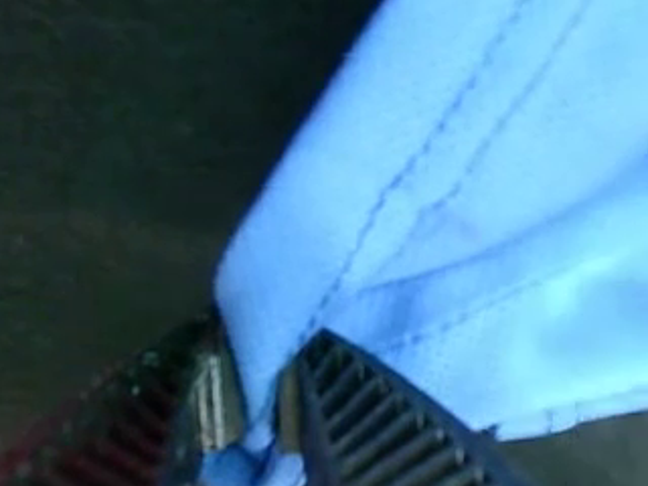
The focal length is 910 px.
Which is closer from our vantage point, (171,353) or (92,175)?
(171,353)

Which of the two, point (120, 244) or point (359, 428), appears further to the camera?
point (120, 244)

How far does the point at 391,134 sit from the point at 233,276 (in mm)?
31

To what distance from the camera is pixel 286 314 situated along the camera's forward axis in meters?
0.13

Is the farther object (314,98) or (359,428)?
(314,98)

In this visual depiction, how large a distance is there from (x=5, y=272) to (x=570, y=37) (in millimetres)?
112

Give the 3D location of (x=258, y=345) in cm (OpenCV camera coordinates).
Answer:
(-0.9, 1.5, 13.3)

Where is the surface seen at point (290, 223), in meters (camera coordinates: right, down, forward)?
(-0.005, -0.003, 0.133)

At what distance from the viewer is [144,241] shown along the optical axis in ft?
0.58

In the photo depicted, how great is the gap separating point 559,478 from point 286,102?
121mm

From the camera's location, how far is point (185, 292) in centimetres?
18.2

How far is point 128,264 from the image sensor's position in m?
0.18

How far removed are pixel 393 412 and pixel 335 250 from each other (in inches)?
1.29

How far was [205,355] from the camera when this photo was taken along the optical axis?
127 millimetres

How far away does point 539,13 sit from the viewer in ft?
0.43

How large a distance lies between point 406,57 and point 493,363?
2.24 inches

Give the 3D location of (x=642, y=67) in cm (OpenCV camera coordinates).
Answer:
(4.9, -2.7, 13.9)

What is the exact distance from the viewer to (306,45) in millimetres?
160

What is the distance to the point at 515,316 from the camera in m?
0.15

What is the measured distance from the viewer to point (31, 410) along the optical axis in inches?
7.43

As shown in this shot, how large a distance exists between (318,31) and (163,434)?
0.264 ft
